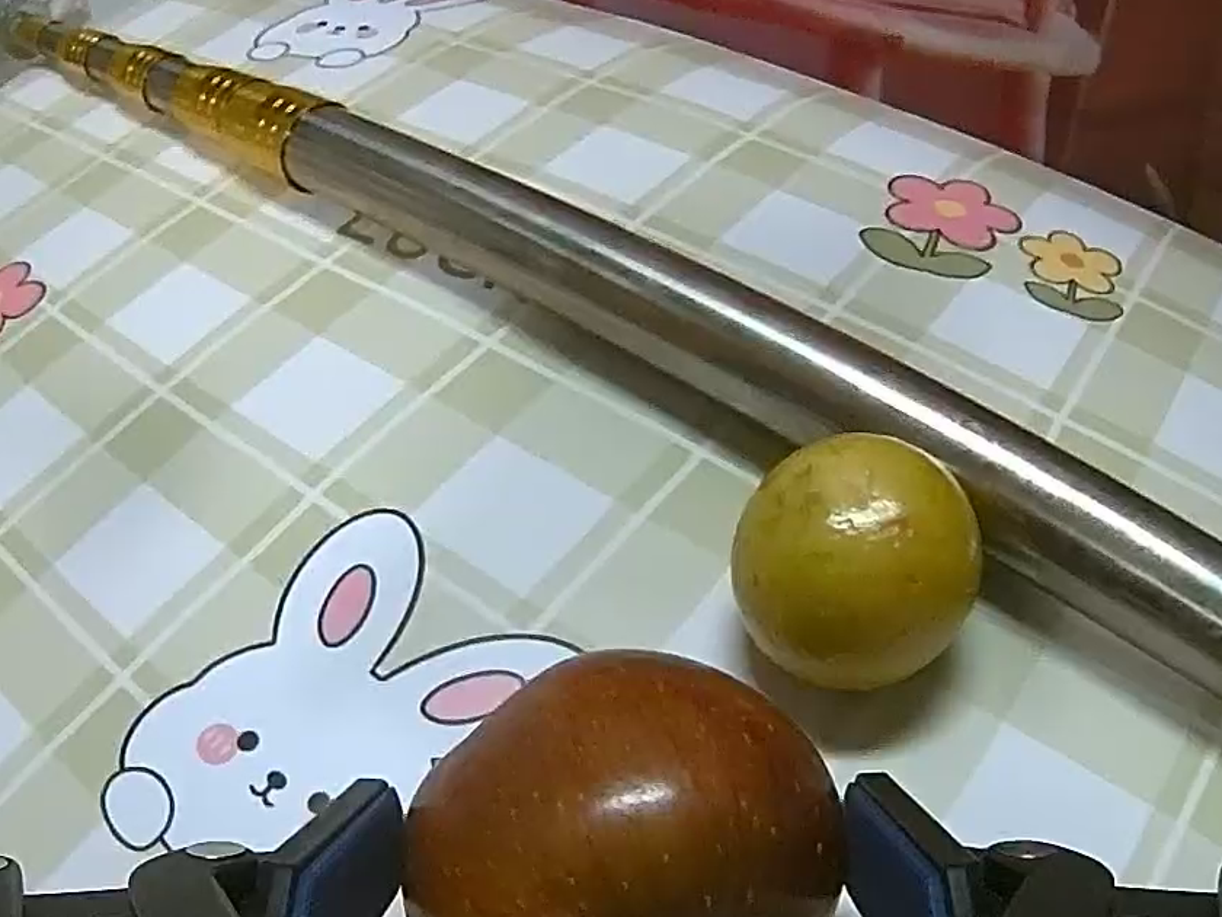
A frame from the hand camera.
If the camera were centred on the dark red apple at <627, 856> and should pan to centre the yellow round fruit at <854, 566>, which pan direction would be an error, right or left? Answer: left
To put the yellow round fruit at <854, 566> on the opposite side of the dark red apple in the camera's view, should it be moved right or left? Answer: left
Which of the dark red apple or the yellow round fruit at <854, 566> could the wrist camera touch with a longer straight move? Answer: the yellow round fruit
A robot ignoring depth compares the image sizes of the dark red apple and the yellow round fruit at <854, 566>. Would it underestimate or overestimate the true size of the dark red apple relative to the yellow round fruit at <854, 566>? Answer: overestimate
